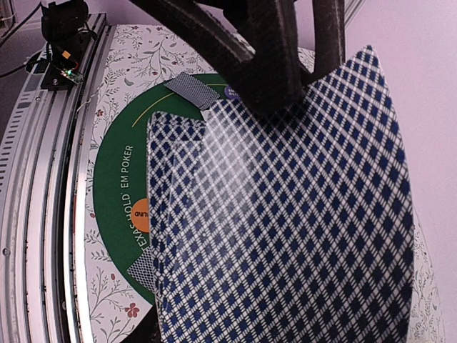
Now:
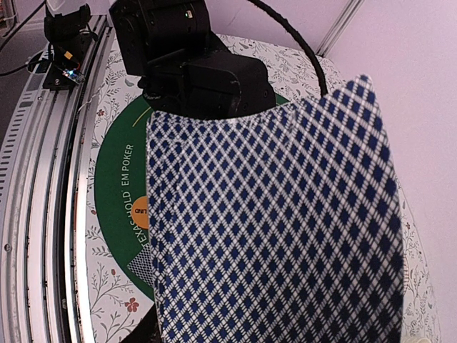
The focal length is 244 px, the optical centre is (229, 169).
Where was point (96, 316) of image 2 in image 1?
[96, 321]
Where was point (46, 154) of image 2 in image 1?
[44, 156]
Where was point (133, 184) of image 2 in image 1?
[132, 186]
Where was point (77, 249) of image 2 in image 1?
[76, 253]
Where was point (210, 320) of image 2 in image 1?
moved
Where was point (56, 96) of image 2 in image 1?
[55, 96]
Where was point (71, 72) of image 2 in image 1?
[70, 72]
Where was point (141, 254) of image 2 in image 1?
[141, 259]
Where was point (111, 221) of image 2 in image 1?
[110, 225]
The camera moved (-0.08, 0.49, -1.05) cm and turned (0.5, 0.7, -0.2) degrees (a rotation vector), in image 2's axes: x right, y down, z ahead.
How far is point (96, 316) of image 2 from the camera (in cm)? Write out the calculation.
Same point in image 1: (96, 321)
Lens distortion: too large to triangulate
Depth by eye ≈ 23.5 cm
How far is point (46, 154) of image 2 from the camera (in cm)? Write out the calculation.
Same point in image 1: (44, 156)
Lens distortion: too large to triangulate
Depth by eye ≈ 31.0 cm
